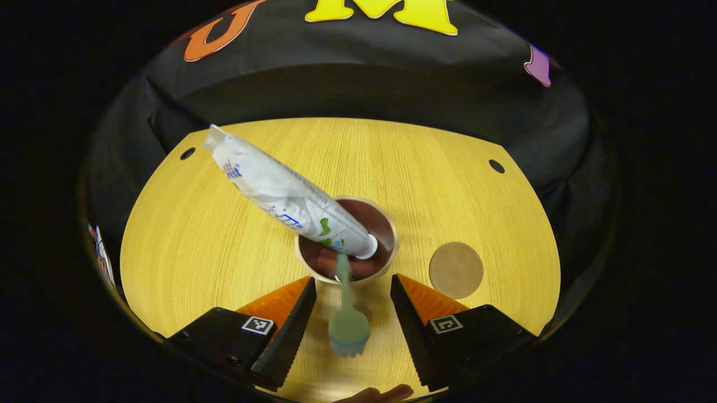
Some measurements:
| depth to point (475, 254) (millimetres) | 217 |
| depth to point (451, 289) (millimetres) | 188 |
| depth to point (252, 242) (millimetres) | 216 |
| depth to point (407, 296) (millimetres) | 110 |
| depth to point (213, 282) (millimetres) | 171 |
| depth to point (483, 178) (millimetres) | 320 |
